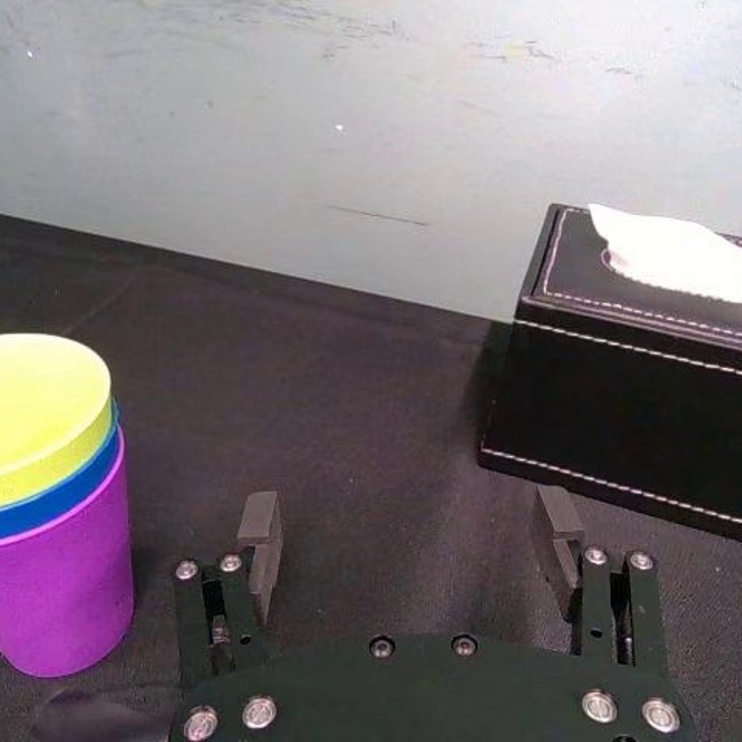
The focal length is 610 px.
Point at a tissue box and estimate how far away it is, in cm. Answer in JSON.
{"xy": [696, 410], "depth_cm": 24.9}
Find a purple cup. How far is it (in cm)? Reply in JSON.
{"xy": [47, 591], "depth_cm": 17.0}
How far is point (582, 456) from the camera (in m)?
0.281
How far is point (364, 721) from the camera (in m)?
0.109
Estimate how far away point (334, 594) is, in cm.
24.1
